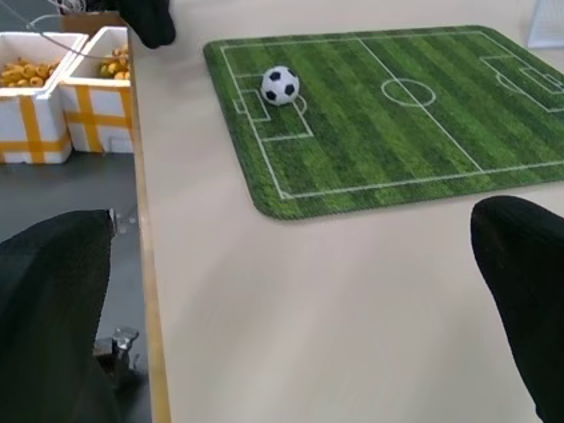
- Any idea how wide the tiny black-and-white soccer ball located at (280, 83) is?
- 2.2 centimetres
